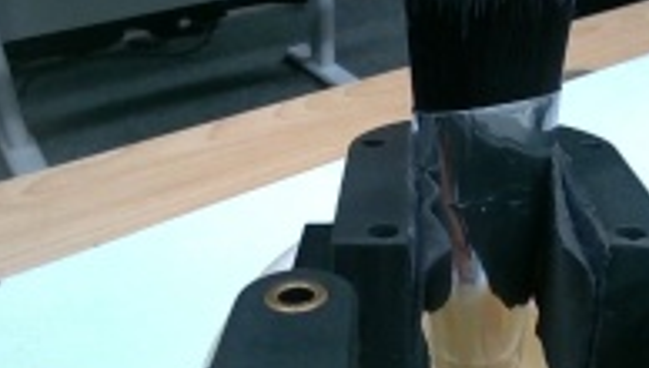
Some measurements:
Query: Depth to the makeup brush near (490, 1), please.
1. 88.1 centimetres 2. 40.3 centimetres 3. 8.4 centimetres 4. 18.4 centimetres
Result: 3
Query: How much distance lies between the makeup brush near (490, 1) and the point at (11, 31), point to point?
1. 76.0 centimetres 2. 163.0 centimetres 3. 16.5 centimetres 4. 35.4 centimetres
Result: 2
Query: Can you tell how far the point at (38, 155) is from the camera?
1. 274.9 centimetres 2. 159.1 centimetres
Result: 2
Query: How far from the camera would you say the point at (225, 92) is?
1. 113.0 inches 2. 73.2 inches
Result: 2
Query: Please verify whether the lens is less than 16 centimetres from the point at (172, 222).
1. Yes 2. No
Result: 2
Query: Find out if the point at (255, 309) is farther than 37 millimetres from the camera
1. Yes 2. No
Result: 1
